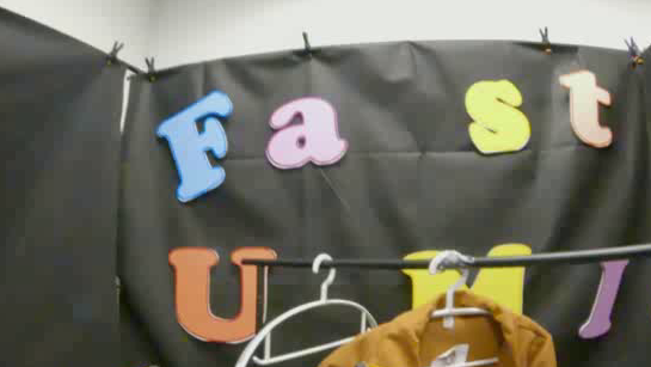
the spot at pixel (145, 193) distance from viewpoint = 101 cm.
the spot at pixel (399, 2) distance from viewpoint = 176 cm.
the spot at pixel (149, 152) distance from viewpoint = 107 cm.
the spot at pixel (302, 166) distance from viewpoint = 101 cm.
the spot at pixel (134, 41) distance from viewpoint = 201 cm.
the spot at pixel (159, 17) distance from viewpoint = 214 cm.
